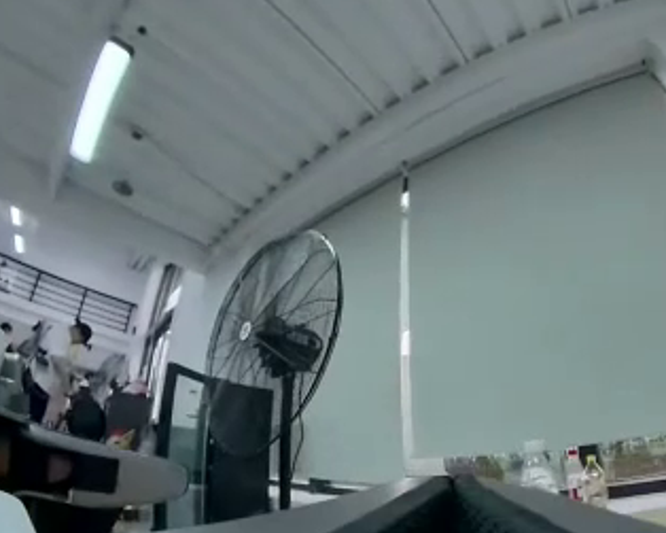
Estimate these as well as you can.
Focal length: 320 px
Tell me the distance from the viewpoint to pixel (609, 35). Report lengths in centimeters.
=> ~134.0 centimeters
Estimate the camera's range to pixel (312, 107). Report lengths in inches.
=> ~103.9 inches
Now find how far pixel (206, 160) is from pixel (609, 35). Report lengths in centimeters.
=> ~341.1 centimeters
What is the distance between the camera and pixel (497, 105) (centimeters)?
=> ~198.5 centimeters
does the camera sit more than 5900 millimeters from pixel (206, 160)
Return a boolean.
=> false
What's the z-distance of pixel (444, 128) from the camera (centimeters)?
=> ~226.2 centimeters
